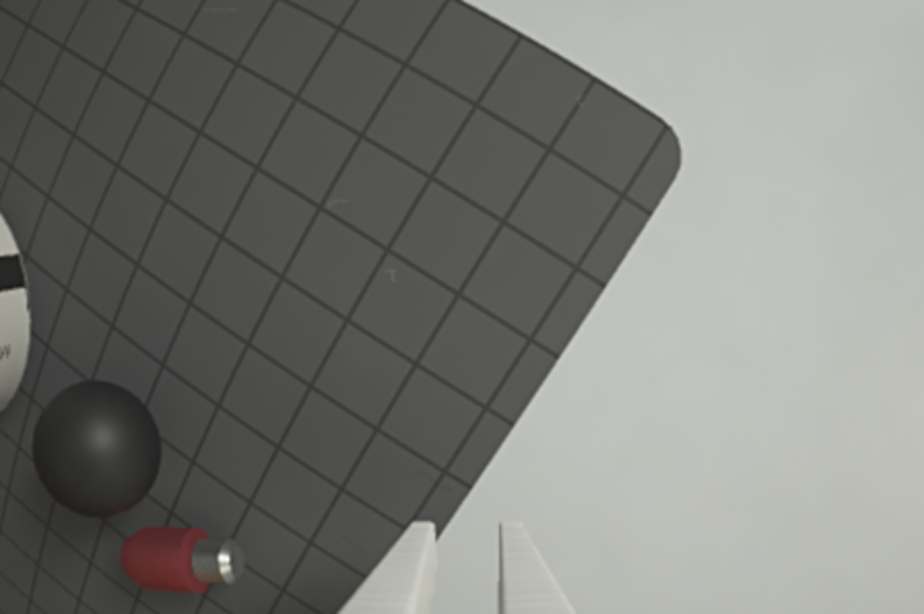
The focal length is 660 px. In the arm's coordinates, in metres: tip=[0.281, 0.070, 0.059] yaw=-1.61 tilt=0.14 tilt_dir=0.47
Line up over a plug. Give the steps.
Plug: at (180, 559)
Where the gripper would land: (480, 495)
Offset right in the picture ~ -0.087 m
Offset up in the picture ~ -0.017 m
Picture right, in the arm's axes = (cos(yaw), sin(yaw)) = (cos(-1.61), sin(-1.61)) = (-0.039, -0.999)
Picture up, in the arm's axes = (-sin(yaw), cos(yaw)) = (0.999, -0.039)
Move = offset right * picture right + offset up * picture up = -0.087 * (-0.039, -0.999) + (-0.017) * (0.999, -0.039) = (-0.014, 0.088) m
Goal = tip + move = (0.281, 0.070) + (-0.014, 0.088) = (0.267, 0.158) m
Distance to move = sqrt((-0.014)**2 + 0.088**2) = 0.089 m
Lined up before moving (within 0.02 m)? 0.089 >= 0.02, so no
